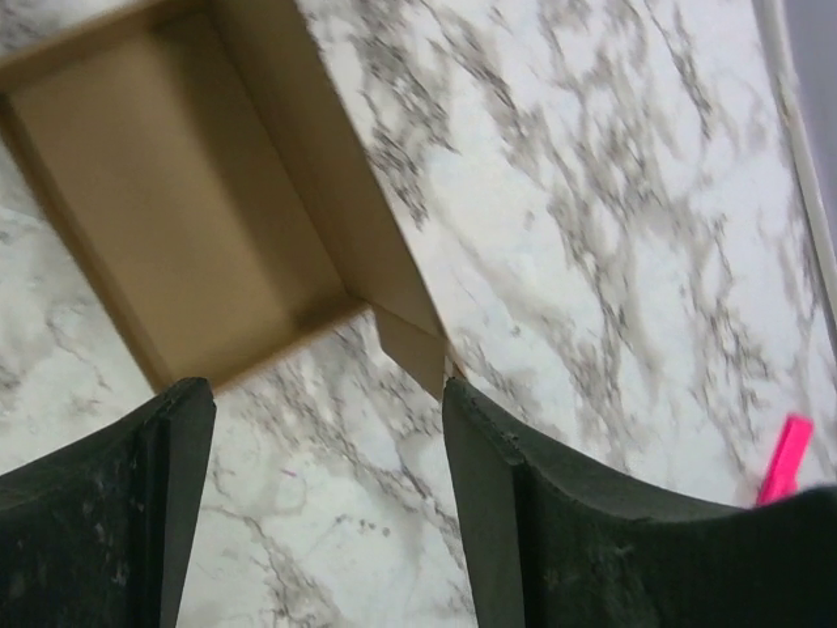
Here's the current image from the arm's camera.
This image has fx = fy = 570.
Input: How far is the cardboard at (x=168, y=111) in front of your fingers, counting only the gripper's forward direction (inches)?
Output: The remaining forward travel before the fingers are even with the cardboard is 8.5in.
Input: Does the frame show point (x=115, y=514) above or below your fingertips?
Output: Point (x=115, y=514) appears below the fingertips in the frame.
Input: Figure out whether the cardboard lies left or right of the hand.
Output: For alignment with the cardboard, the direction of travel is left.
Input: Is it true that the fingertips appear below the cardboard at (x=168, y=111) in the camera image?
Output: Yes.
